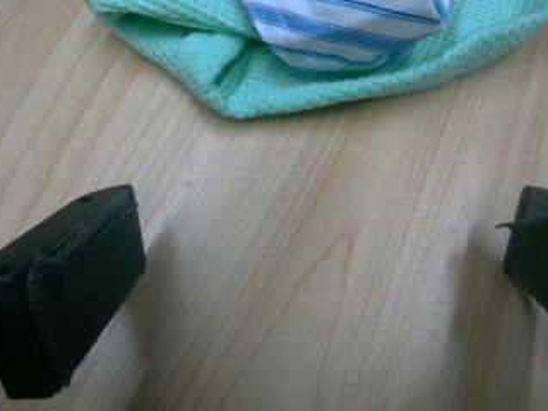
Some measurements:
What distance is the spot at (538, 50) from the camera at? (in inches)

Around 4.7 inches.

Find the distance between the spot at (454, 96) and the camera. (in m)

Looks like 0.113 metres.

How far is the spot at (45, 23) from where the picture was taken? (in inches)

5.3 inches.

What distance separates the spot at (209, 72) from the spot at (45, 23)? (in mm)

About 72 millimetres apart.

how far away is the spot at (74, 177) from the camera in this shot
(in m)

Close to 0.109 metres.

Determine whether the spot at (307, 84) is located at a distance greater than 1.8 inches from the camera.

Yes.

